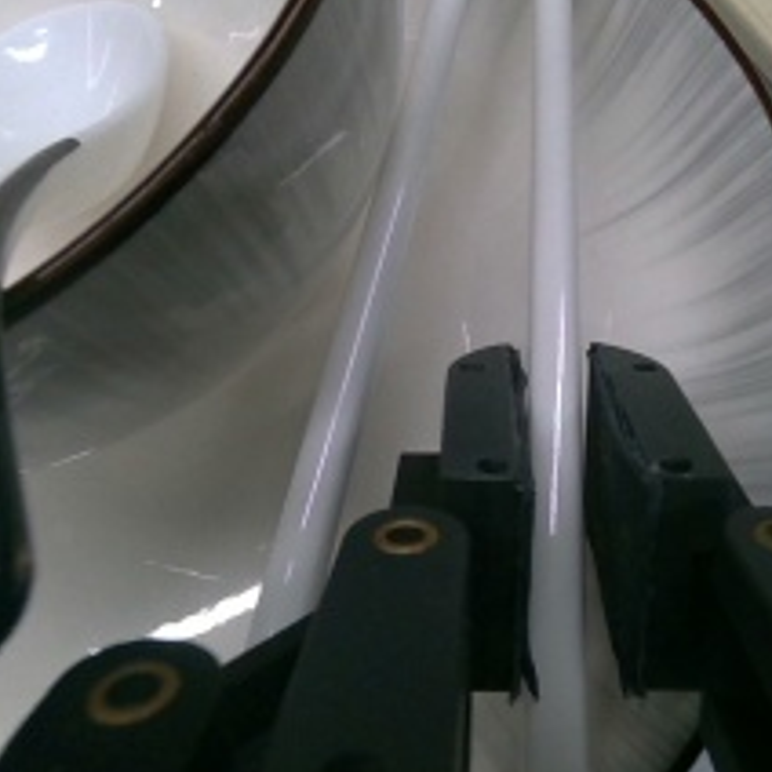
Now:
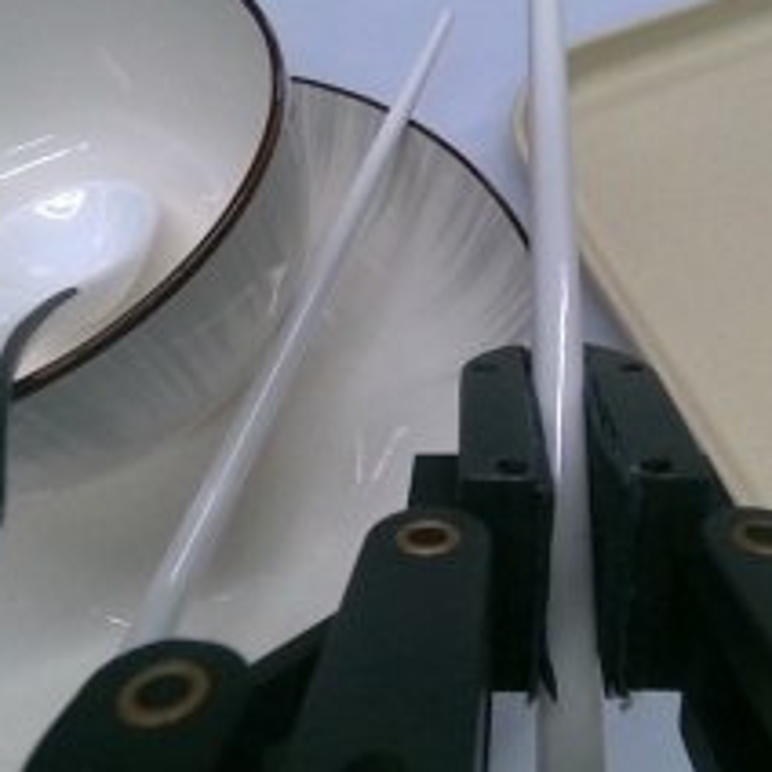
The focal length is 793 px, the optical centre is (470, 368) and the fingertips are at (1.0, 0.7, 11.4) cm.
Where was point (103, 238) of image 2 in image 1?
[97, 79]
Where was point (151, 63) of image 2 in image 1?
out of view
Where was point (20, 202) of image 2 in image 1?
out of view
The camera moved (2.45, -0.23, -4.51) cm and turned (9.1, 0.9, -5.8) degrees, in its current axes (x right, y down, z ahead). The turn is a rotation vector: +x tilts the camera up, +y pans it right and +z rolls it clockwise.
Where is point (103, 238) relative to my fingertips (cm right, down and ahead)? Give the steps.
In image 1: (97, 79)
Lens distortion: small
Without the rotation = (97, 79) rotated by (-9.1, -0.9, 5.8) degrees = (123, 179)
Shift in y = 179 - 238 = -59 px
Pixels from centre = 179 - 368 = -189 px
Depth = (focal length · move down - pixels from centre · move ahead) / shift = (793 · (-0.23) - (-189) · (-4.51)) / (-59) = (-182.39 - 852.39) / (-59) = -1034.78 / (-59) = 17.5 cm
Right of the camera = (x - centre x) · depth / focal length = (103 - 470) · 17.5 / 793 = -8.1 cm
Down from the camera = (y - centre y) · depth / focal length = (238 - 368) · 17.5 / 793 = -2.9 cm
From the fingertips = (right, down, depth) - fingertips = (-8.1, -2.9, 17.5) - (1.0, 0.7, 11.4) = (-9.1, -3.6, 6.1) cm
Between the fingers? no
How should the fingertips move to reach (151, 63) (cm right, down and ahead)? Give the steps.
In image 1: out of view, so can't triangulate
Estimated depth ≈ 16.6 cm
Right of the camera = (x - centre x) · depth / focal length = (151 - 470) · 16.6 / 793 = -6.7 cm
Down from the camera = (y - centre y) · depth / focal length = (63 - 368) · 16.6 / 793 = -6.4 cm
From the fingertips = (right, down, depth) - fingertips = (-6.7, -6.4, 16.6) - (1.0, 0.7, 11.4) = (-7.7, -7.1, 5.2) cm
Between the fingers? no
